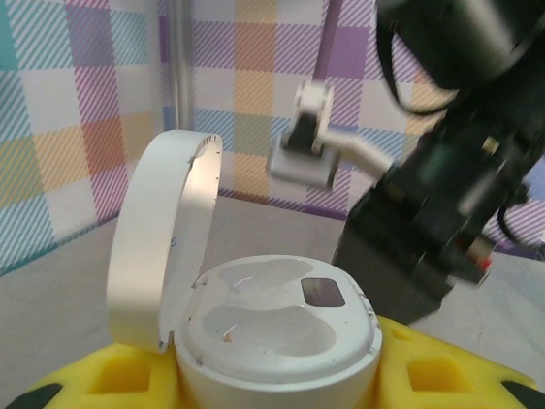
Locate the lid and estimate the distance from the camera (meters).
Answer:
[161,236], 0.053 meters

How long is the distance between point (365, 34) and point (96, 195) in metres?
0.551

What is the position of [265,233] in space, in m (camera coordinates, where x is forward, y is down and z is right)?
(0.655, 0.049, -0.012)

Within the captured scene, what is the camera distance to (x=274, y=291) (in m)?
0.081

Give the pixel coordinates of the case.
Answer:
(277, 324)

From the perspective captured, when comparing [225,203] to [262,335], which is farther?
[225,203]

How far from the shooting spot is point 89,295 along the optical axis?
18.83 inches

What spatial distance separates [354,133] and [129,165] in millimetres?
438

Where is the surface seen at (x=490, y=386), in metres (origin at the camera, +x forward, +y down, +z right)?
(0.059, 0.028, 0.034)

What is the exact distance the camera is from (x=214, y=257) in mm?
573

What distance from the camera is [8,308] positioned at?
1.466 ft

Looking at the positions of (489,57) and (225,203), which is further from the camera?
(225,203)

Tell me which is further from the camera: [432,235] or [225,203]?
[225,203]

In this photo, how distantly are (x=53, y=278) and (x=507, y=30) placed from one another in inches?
21.65

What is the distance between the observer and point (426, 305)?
0.183 metres

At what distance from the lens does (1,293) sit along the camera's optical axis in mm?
473

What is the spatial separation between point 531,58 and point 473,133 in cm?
4.9

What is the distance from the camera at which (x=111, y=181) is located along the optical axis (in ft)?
2.285

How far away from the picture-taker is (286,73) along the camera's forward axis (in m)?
0.739
